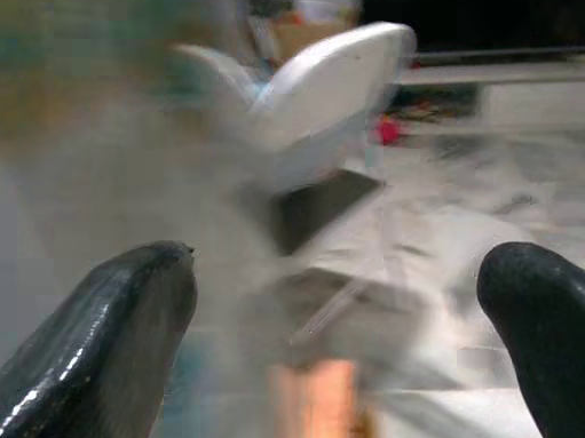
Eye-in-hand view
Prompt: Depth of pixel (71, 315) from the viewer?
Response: Roughly 6.7 centimeters

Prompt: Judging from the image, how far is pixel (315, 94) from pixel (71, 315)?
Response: Roughly 75.0 centimeters

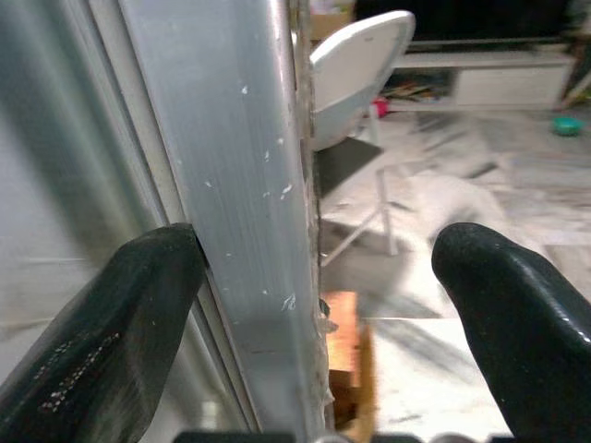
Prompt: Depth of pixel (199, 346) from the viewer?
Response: Roughly 13.3 centimeters

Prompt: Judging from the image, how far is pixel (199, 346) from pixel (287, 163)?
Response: Roughly 8.4 centimeters

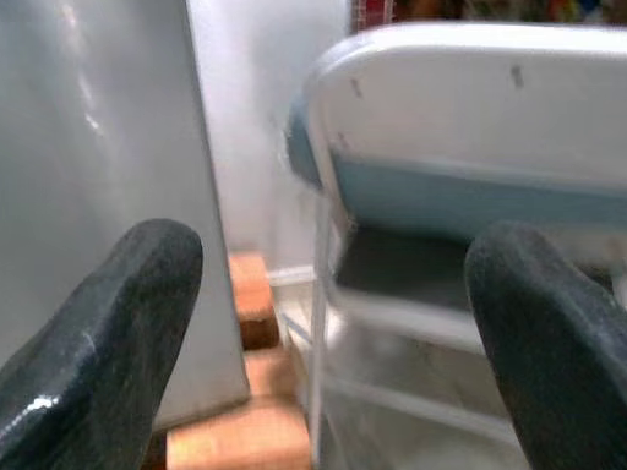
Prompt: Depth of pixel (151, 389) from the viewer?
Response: Roughly 8.0 centimeters

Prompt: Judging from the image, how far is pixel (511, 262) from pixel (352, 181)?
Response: Roughly 55.4 centimeters

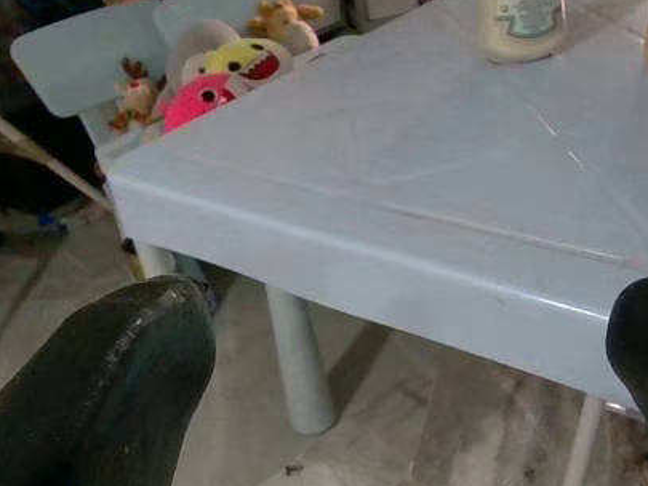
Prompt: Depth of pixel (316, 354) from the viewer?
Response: Roughly 110.4 centimeters

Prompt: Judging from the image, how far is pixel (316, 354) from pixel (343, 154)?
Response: Roughly 77.3 centimeters

